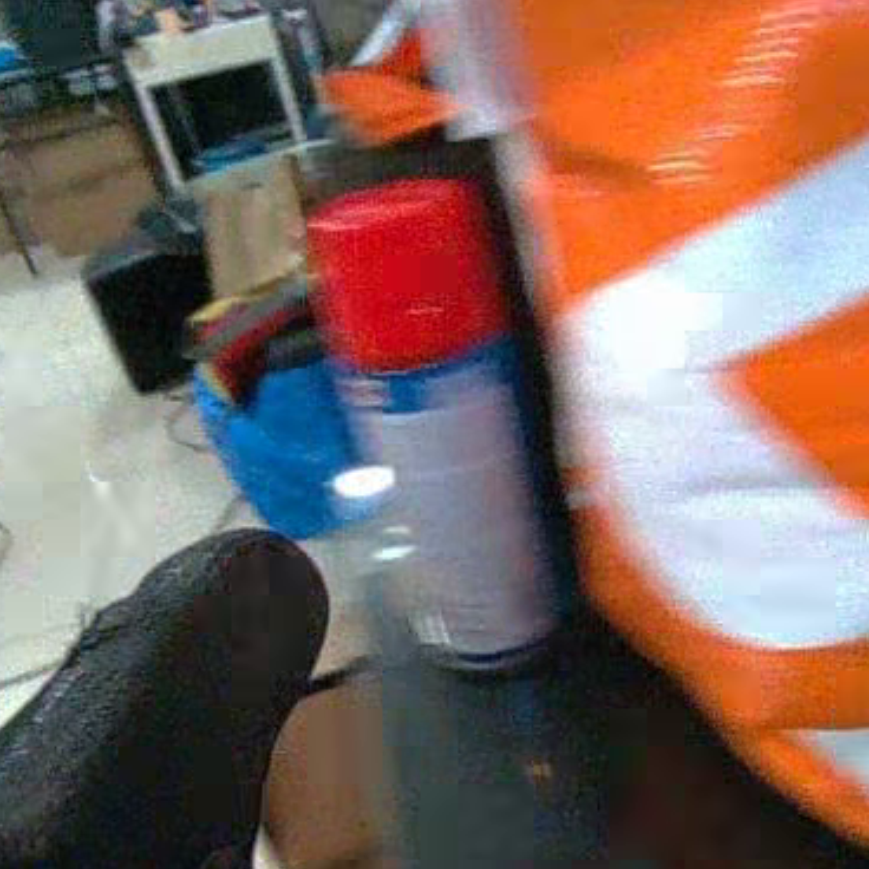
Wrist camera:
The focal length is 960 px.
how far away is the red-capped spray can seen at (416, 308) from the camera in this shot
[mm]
The depth is 331 millimetres.
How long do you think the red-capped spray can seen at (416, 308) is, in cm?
I'd guess 20.8 centimetres.
